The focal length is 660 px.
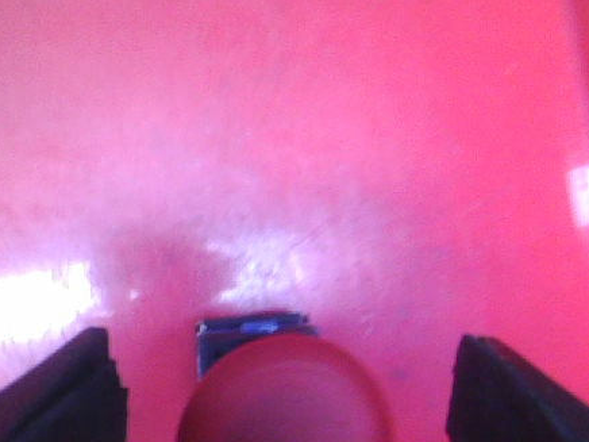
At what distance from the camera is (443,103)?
19.8cm

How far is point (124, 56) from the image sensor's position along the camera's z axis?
0.184 meters

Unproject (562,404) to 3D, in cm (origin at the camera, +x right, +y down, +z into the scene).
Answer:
(3.5, 2.4, 8.6)

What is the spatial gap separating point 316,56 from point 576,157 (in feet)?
0.278

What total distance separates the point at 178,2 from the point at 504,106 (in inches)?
3.94

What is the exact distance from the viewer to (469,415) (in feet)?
0.362

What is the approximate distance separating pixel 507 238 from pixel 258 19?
97mm

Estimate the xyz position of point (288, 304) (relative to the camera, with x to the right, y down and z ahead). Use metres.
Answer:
(-0.002, 0.024, 0.186)

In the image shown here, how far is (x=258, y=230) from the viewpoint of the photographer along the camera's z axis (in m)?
0.186

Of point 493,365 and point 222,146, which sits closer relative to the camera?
point 493,365

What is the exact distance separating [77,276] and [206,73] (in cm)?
6.6

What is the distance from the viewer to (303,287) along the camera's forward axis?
18.7cm

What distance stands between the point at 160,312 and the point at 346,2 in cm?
10.4

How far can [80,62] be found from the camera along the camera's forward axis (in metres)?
0.182

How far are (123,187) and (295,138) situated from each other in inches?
1.96

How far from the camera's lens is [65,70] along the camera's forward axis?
18.1 centimetres

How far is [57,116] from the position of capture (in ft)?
0.590

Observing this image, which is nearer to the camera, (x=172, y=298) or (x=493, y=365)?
(x=493, y=365)

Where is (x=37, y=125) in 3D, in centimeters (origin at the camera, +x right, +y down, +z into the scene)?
(-6.9, -2.6, 17.9)

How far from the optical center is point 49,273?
0.578 feet
